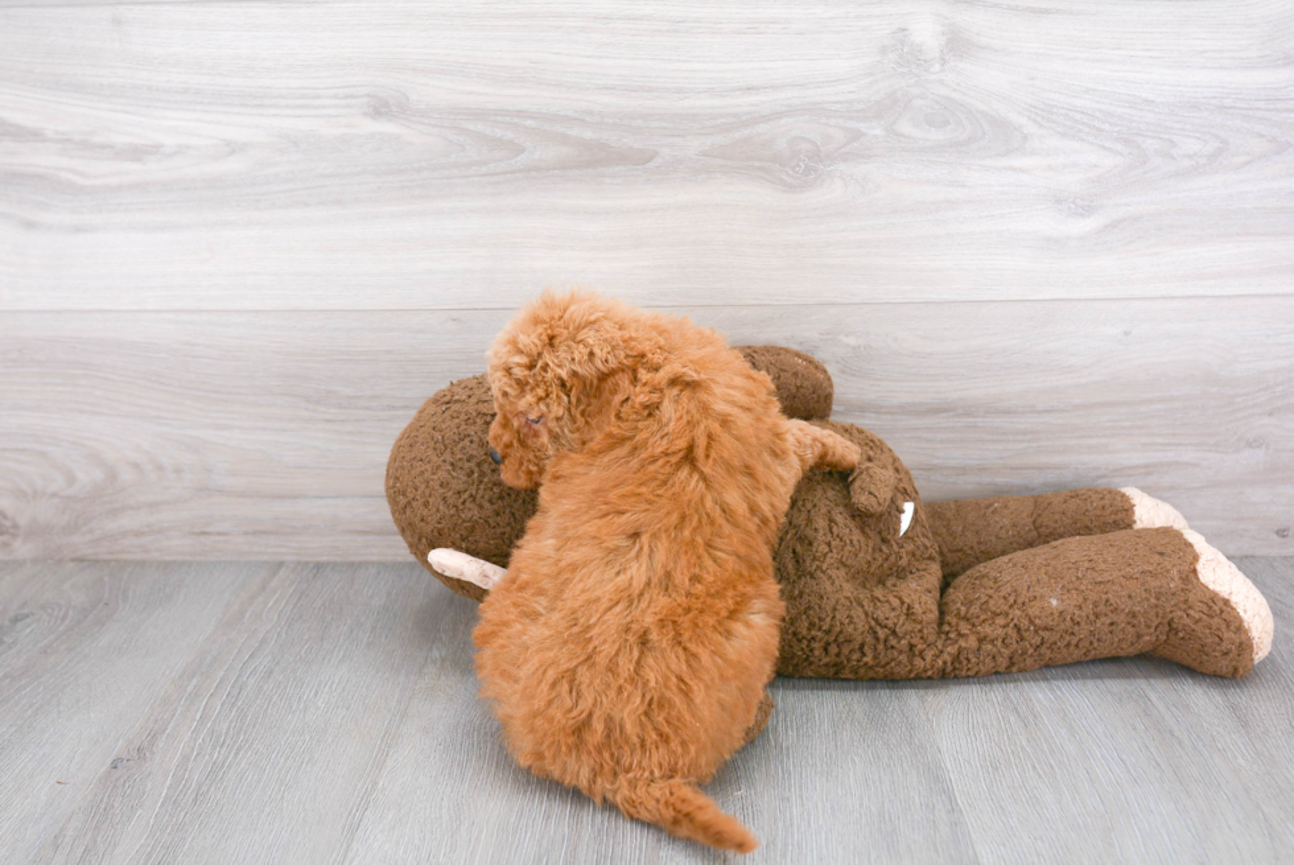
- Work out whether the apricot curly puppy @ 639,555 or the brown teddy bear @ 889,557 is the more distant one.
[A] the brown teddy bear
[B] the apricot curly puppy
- [A]
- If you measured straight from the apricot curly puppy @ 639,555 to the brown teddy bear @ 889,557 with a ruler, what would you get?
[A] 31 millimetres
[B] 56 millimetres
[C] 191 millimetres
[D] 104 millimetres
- [C]
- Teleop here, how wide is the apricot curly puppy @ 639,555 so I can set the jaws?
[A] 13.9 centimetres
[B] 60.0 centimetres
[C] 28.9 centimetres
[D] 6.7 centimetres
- [A]
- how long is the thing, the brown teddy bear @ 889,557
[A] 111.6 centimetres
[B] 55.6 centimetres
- [B]
